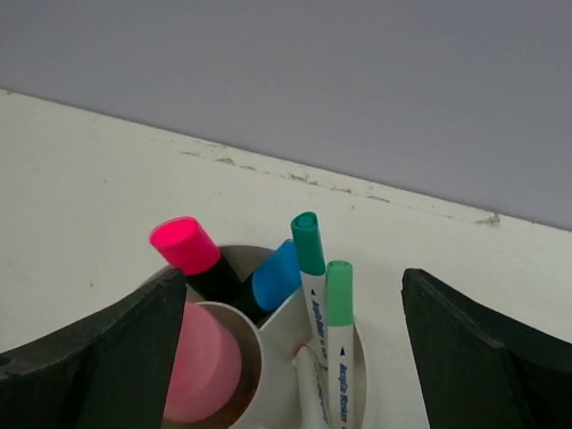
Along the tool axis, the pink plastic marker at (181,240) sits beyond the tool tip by 0.054 m.
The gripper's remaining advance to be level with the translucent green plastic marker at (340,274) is 0.035 m.
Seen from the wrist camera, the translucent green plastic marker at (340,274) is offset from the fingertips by 0.022 m right.
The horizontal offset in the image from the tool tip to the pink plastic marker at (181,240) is 0.055 m left.
